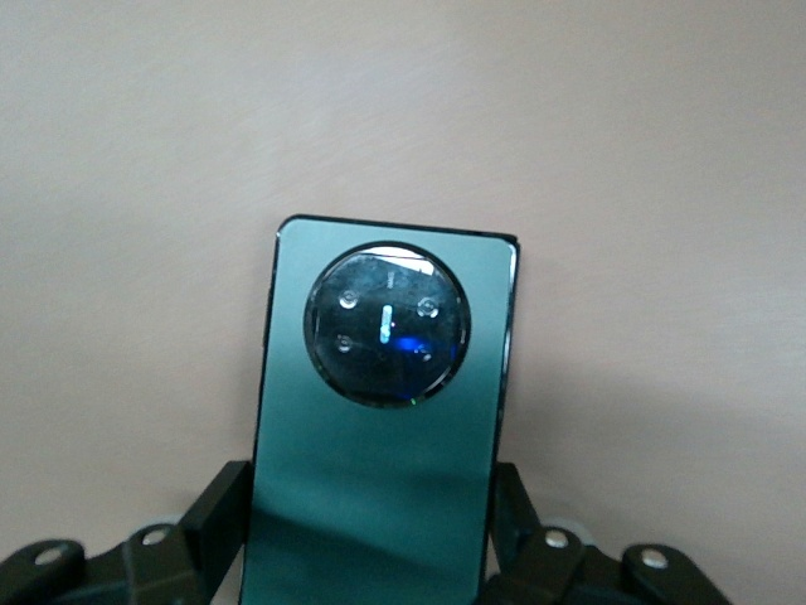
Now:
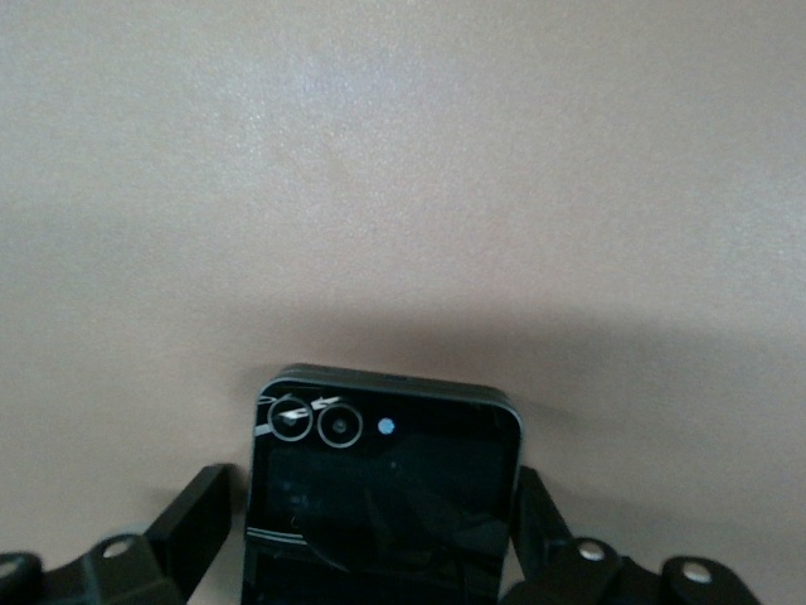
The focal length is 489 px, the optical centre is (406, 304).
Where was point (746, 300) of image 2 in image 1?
[673, 366]
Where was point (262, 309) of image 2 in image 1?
[246, 321]
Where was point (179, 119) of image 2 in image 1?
[198, 146]
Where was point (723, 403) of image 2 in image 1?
[646, 457]
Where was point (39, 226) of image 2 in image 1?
[58, 222]
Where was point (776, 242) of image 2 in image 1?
[703, 319]
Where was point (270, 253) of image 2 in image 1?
[260, 273]
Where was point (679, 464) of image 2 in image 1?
[603, 508]
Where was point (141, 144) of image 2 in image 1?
[161, 163]
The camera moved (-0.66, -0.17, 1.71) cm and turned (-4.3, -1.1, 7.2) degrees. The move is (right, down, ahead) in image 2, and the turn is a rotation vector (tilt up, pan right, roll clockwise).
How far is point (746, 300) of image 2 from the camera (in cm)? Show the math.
Match in image 1: (673, 366)
Lens distortion: small
Without the rotation = (673, 366) rotated by (4.3, 1.1, -7.2) degrees = (688, 295)
Disparity in x = 688 - 746 = -58 px
Pixels from centre = 688 - 406 = 282 px
Depth = (focal length · move right - pixels from centre · move ahead) / disparity = (489 · (-0.66) - 282 · 1.71) / (-58) = (-322.74 - 482.22) / (-58) = -804.96 / (-58) = 13.9 cm
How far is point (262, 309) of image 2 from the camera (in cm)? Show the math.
Match in image 1: (246, 321)
Lens distortion: small
Without the rotation = (246, 321) rotated by (4.3, 1.1, -7.2) degrees = (258, 304)
Disparity in y = 304 - 309 = -5 px, too small to triangulate
Depth ≈ 14.2 cm
